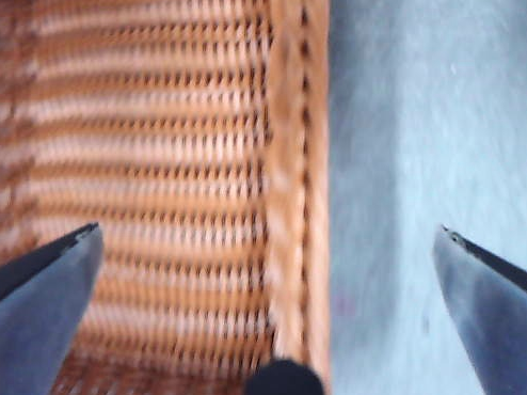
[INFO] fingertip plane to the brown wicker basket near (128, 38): 12.1 cm
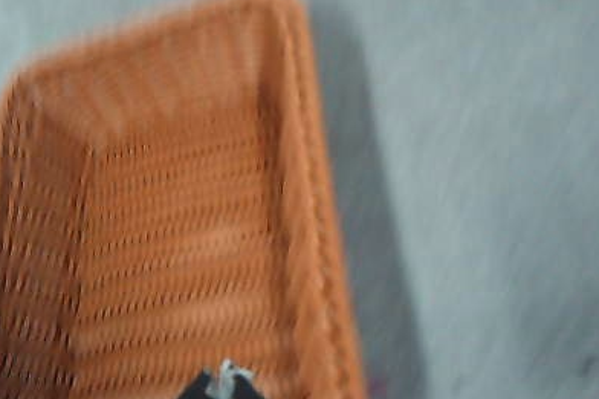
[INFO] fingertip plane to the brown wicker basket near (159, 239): 25.7 cm
